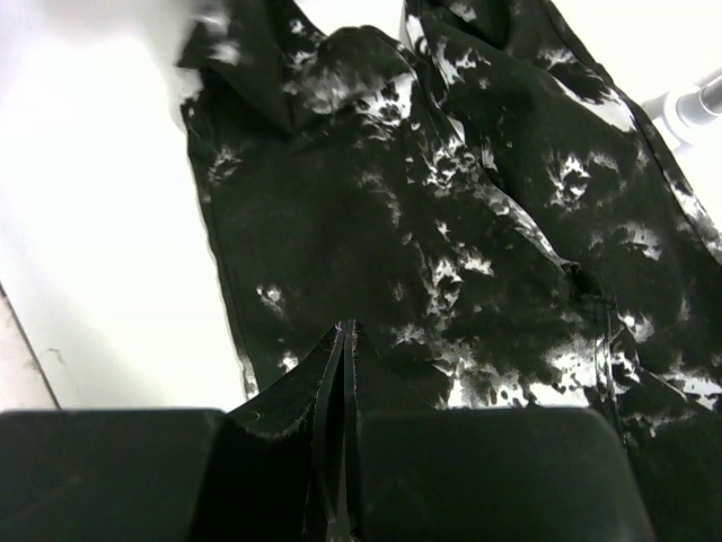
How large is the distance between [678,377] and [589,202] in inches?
5.67

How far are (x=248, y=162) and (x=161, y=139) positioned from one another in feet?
0.23

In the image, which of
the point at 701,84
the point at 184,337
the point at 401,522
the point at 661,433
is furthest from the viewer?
the point at 701,84

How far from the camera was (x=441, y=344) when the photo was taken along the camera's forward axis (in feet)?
0.97

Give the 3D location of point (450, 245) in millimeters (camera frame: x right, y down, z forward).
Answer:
(60, -20, 305)

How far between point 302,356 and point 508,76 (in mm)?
240

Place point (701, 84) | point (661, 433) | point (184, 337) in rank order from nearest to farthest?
point (661, 433) < point (184, 337) < point (701, 84)

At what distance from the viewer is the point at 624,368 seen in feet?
0.87

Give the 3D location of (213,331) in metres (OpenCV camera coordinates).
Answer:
(-0.102, 0.039, 0.303)

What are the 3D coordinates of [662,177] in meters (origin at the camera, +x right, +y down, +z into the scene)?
(0.223, -0.072, 0.328)

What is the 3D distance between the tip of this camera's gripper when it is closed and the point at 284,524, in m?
0.09

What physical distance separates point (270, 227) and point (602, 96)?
273 mm

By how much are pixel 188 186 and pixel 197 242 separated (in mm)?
44

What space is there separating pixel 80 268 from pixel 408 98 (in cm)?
26.7

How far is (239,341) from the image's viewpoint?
301 millimetres

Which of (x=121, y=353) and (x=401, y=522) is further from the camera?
(x=121, y=353)

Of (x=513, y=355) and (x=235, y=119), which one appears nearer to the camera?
(x=513, y=355)

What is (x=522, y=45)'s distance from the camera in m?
0.35

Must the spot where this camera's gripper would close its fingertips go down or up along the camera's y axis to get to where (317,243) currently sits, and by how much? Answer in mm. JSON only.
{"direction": "up", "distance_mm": 41}

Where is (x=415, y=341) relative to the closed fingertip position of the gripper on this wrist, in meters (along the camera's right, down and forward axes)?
(0.040, 0.026, 0.149)

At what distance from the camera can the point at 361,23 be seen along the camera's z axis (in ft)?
1.24

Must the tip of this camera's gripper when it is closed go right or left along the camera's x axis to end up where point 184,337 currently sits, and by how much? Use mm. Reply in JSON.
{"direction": "left", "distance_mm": 116}

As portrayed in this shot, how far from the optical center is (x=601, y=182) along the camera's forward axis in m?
0.31

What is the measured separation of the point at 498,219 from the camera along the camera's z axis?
0.31 m

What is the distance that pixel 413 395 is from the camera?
86 mm

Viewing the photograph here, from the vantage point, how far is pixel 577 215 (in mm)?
305
